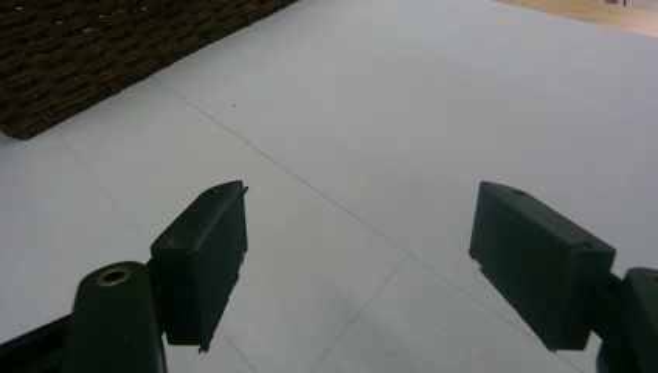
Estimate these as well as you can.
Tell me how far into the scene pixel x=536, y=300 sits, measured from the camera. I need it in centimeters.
7.6 cm
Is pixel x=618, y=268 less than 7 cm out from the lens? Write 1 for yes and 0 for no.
0
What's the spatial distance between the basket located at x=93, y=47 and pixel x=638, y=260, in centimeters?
39.0 cm
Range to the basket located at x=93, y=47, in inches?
10.7 in
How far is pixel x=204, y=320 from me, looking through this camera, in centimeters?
7.1 cm
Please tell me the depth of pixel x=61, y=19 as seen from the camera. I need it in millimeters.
249 mm
